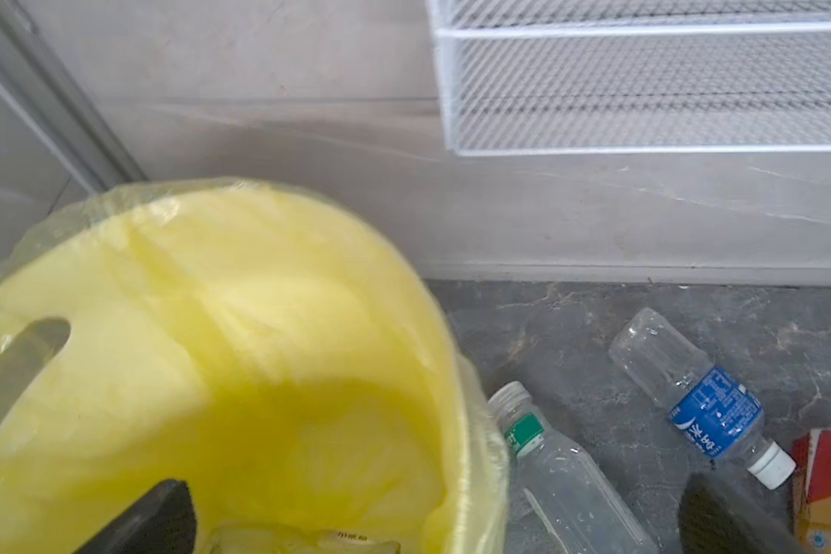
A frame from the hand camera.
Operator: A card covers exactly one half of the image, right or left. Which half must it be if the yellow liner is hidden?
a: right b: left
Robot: b
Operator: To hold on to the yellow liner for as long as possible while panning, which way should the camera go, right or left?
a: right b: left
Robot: b
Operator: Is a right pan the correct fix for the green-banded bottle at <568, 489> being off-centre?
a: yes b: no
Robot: a
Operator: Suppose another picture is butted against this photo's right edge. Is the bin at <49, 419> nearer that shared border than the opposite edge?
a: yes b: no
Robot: b
